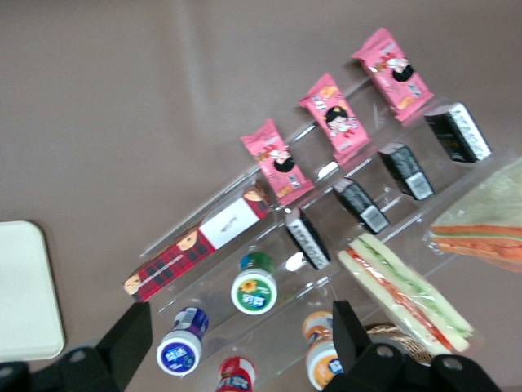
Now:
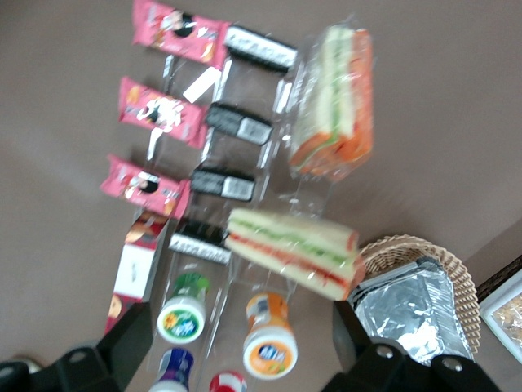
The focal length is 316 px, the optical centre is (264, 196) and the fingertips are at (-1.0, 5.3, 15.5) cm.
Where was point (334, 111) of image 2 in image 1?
out of view
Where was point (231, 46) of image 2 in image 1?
[450, 117]
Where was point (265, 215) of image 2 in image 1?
[396, 254]
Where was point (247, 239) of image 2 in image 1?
[367, 263]
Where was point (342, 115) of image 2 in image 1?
out of view
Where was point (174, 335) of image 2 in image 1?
[240, 300]
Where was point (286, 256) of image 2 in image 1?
[401, 298]
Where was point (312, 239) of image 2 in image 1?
[437, 298]
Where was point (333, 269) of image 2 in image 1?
[446, 333]
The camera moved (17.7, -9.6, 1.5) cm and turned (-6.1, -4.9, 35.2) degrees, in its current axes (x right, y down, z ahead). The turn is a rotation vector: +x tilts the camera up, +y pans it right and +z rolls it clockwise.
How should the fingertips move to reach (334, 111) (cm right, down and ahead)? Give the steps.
Match in image 1: out of view, so can't triangulate
Estimated depth ≈ 24.4 cm
Right of the camera = (x - centre x) × depth / focal length = (334 - 264) × 24.4 / 316 = 5.4 cm
Down from the camera = (y - centre y) × depth / focal length = (111 - 196) × 24.4 / 316 = -6.6 cm
Offset = (right, down, depth) - fingertips = (5.4, -6.6, 24.4) - (-1.0, 5.3, 15.5) = (6.4, -11.9, 8.9) cm
Would closing now pinch that exact spot? no
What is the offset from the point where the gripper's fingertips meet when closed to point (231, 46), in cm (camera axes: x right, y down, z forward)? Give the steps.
Match in image 1: (450, 117)
Lens distortion: small
With the camera's turn undone = (450, 117) rotated by (6.1, 4.9, -35.2) degrees = (397, -35)
Parallax in x = 397 - 231 = 166 px
Pixels from centre = 397 - 264 = 133 px
Depth = (focal length × move right - pixels from centre × move ahead) / parallax = (316 × 17.7 - 133 × 1.5) / 166 = (5593.2 - 199.5) / 166 = 5393.7 / 166 = 32.5 cm
Right of the camera = (x - centre x) × depth / focal length = (231 - 264) × 32.5 / 316 = -3.4 cm
Down from the camera = (y - centre y) × depth / focal length = (46 - 196) × 32.5 / 316 = -15.4 cm
Offset = (right, down, depth) - fingertips = (-3.4, -15.4, 32.5) - (-1.0, 5.3, 15.5) = (-2.4, -20.7, 17.0) cm
Would closing now pinch that exact spot? no
